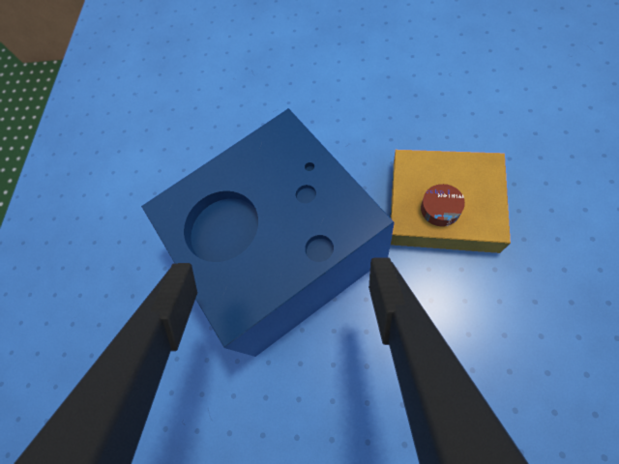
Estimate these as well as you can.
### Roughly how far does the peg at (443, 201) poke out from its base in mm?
10 millimetres.

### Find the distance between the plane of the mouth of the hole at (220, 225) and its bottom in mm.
9 millimetres.

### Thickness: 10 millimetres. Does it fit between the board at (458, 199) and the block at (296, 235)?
Nope.

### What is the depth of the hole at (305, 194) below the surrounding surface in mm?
4 millimetres.

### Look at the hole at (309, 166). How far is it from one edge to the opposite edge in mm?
6 millimetres.

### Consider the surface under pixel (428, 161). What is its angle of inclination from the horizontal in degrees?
0 degrees.

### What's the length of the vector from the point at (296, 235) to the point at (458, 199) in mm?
101 millimetres.

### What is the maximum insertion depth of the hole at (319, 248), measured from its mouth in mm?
5 millimetres.

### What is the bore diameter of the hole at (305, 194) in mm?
11 millimetres.

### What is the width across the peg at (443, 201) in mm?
24 millimetres.

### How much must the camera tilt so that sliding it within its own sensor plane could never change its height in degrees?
23 degrees.

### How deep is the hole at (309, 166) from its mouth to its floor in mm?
4 millimetres.

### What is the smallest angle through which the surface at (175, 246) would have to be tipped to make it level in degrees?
0 degrees.

